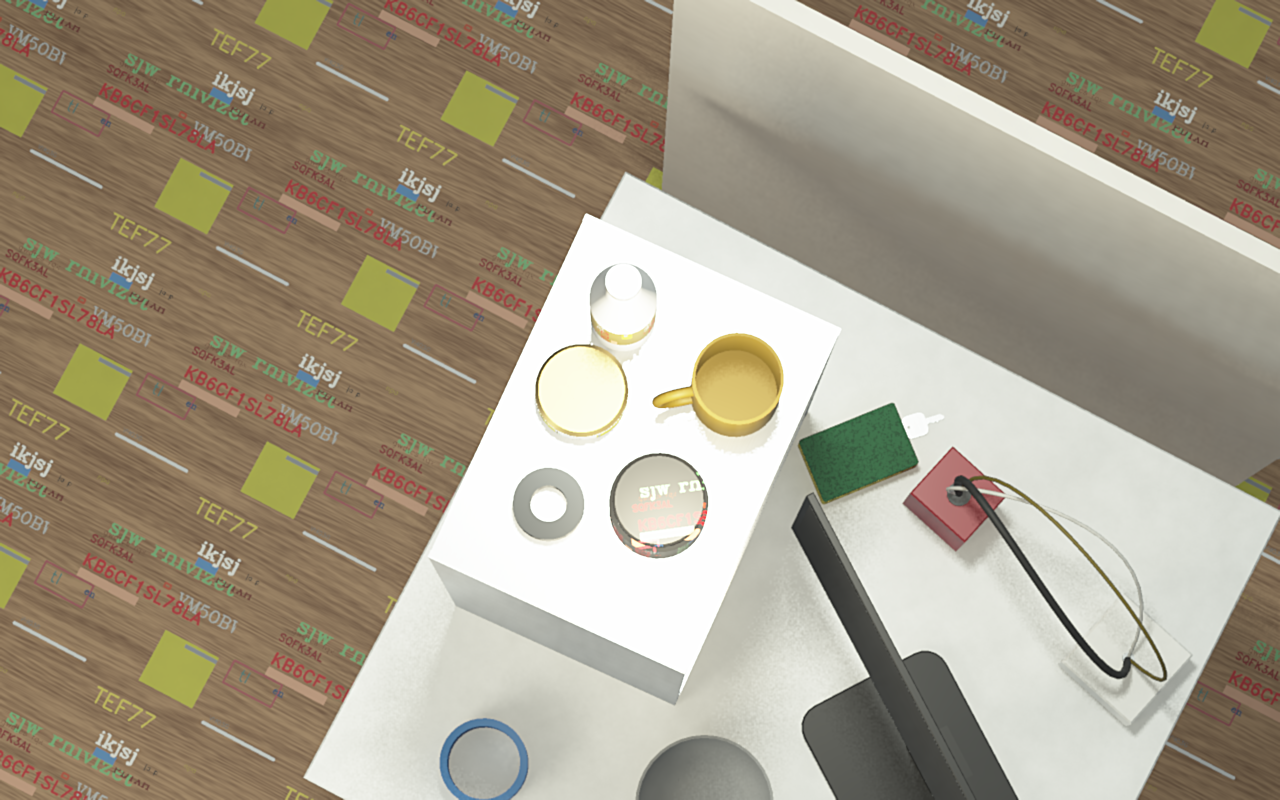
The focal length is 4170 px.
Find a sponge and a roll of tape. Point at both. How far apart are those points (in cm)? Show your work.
Sponge: at (858, 453), depth ≈ 438.7 cm
Roll of tape: at (532, 488), depth ≈ 374.6 cm
Difference across the image ≈ 32.7 cm
Depth difference = 438.7 - 374.6 = 64.1 cm
Straight-line distance = √(difference across the image² + depth difference²) = √(32.7² + 64.1²) = 72.0 cm
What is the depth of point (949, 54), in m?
5.325
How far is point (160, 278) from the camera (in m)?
5.286
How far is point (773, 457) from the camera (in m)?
3.769
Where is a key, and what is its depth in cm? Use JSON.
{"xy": [919, 424], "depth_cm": 442.6}
